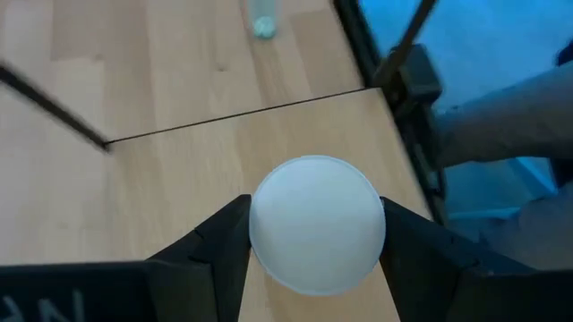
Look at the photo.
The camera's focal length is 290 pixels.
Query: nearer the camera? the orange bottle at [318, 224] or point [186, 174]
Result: orange bottle at [318, 224]
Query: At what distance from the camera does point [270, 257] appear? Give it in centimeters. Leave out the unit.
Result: 9.4
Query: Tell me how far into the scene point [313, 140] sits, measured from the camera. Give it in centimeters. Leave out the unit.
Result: 20.2
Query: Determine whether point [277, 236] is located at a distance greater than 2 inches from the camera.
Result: Yes.
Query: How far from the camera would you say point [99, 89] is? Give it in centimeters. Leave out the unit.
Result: 26.9
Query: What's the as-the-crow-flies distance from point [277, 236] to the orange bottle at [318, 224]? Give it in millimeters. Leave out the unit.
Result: 14
